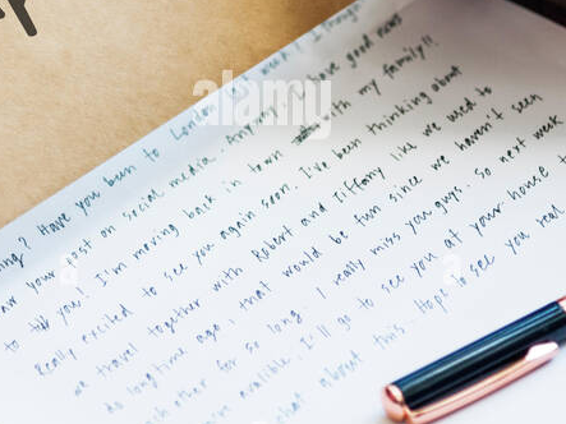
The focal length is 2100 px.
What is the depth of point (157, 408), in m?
0.570
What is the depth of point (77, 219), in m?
0.623
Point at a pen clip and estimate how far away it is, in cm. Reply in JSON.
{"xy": [466, 390], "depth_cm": 56.4}
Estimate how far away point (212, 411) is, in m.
0.568
